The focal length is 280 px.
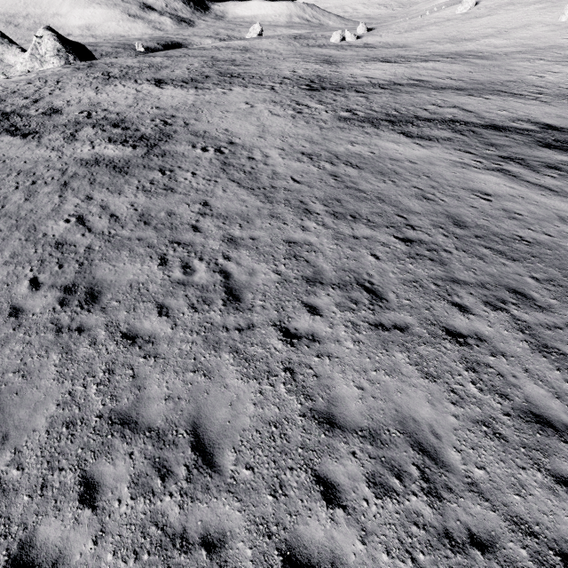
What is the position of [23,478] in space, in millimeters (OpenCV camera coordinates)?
(-4586, 3430, 5000)

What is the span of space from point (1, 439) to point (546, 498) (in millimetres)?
9856

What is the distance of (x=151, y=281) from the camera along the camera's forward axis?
8.70 meters

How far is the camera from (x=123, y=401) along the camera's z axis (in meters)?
5.99

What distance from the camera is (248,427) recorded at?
5.59 metres

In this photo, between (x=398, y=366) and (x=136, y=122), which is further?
(x=136, y=122)

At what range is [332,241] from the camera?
10.2m

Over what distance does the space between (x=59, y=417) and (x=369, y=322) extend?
7.21 metres

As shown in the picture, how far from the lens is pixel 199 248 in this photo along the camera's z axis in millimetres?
9961

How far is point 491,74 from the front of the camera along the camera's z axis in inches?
1404

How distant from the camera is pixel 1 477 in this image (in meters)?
5.01

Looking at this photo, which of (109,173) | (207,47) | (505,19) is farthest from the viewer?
(207,47)

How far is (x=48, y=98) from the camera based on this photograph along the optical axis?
28.7m

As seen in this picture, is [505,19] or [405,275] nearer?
[405,275]

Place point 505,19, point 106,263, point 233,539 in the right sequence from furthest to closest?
point 505,19 → point 106,263 → point 233,539

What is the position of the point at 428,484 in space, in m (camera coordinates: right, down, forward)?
(2.48, 3.44, 4.89)

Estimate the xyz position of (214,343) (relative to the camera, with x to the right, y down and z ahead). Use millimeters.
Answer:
(-1729, 1464, 7047)

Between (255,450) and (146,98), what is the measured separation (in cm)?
3483

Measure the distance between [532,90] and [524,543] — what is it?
135ft

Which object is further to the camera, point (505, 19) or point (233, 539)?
point (505, 19)

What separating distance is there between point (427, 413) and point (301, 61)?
59.4m

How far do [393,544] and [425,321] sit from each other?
479 cm

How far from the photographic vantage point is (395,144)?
1780 centimetres
